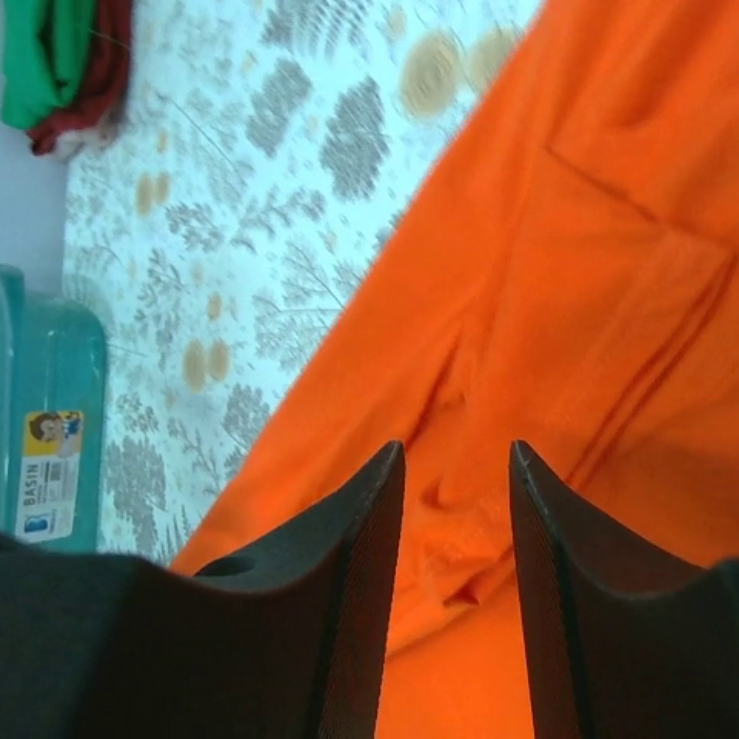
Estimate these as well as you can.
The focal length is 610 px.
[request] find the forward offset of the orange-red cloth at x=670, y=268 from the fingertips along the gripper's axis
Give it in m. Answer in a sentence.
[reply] Measured along the approach axis, the fingertips are short of the orange-red cloth at x=670, y=268 by 0.07 metres.
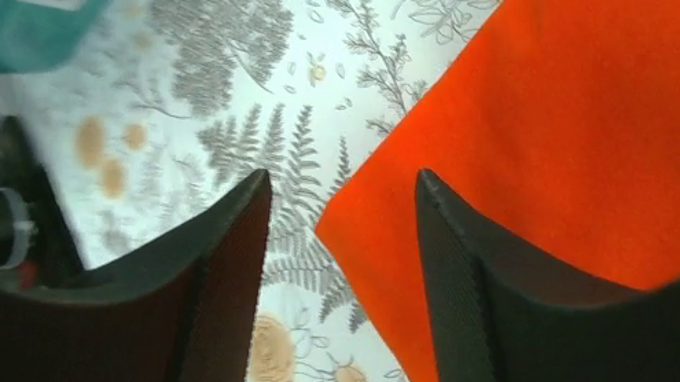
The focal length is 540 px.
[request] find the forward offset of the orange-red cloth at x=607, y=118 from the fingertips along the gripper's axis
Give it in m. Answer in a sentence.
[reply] Measured along the approach axis, the fingertips are short of the orange-red cloth at x=607, y=118 by 0.04 metres.
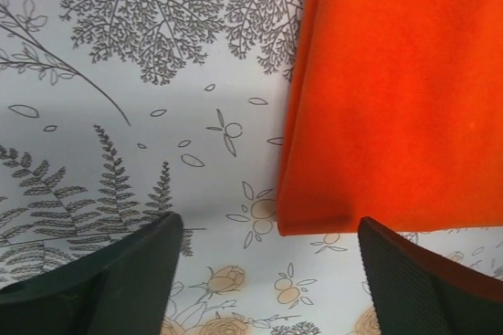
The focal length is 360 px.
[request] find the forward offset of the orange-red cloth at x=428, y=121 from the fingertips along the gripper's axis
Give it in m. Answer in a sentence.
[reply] Measured along the approach axis, the fingertips are short of the orange-red cloth at x=428, y=121 by 0.03 metres.
